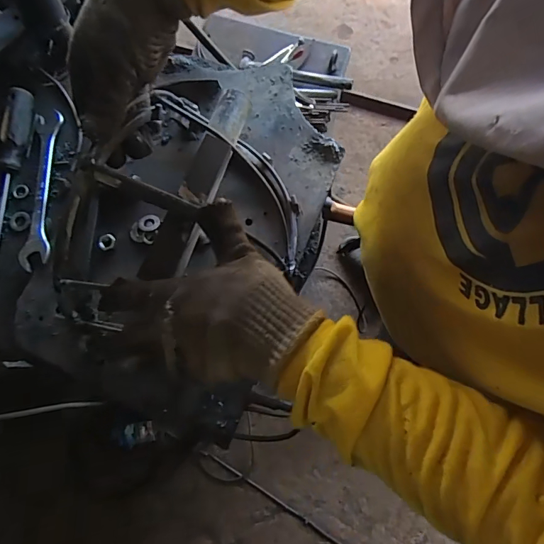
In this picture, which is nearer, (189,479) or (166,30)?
(166,30)

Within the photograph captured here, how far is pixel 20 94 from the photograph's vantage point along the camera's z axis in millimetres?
516

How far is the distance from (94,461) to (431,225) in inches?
51.04

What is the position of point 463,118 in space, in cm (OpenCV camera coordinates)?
(8.9, -7.1, 19.2)

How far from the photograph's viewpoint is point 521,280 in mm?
205

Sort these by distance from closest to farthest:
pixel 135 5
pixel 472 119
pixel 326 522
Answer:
pixel 472 119 → pixel 135 5 → pixel 326 522

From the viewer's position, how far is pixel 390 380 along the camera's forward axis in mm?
251

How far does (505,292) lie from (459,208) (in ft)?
0.190

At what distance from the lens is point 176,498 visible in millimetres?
1177

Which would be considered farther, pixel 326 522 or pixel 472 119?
pixel 326 522

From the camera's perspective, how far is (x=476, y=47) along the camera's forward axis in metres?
0.197

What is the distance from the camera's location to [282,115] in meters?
0.485

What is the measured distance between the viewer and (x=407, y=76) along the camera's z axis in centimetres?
145.4

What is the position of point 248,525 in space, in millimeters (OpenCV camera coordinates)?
(-64, 695, 1132)

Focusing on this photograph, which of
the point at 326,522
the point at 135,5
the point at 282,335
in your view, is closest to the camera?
the point at 282,335

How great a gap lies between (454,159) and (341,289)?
1.051m

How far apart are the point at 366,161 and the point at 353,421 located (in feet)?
4.098

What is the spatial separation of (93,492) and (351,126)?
1.409m

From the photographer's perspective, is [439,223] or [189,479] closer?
[439,223]

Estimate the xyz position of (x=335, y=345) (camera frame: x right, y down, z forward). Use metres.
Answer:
(0.039, 0.045, 0.255)

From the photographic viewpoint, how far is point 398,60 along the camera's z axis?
4.847ft

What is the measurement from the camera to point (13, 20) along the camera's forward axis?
0.549 meters

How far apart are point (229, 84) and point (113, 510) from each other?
124.9cm
